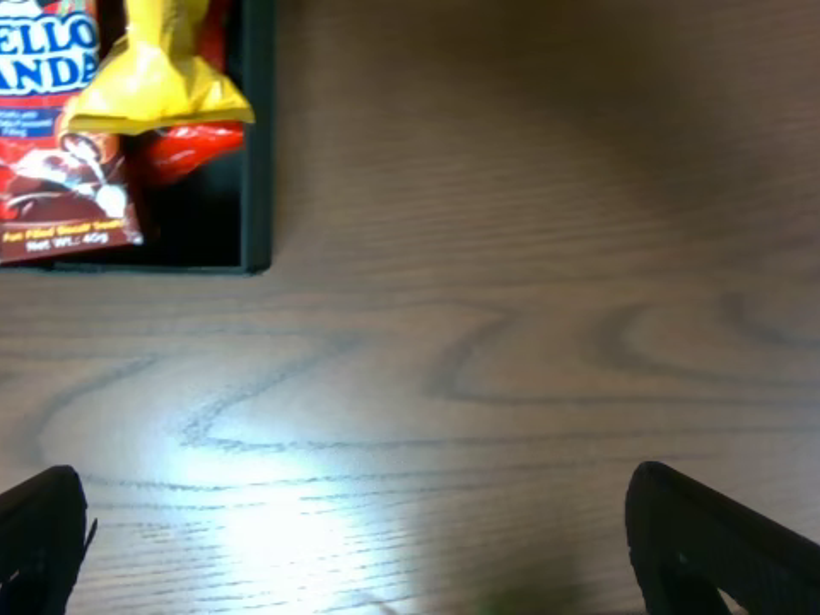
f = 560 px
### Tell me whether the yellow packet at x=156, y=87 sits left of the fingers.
yep

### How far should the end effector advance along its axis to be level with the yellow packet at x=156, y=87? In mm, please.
Approx. 136 millimetres.

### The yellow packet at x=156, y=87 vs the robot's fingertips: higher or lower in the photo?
Higher.

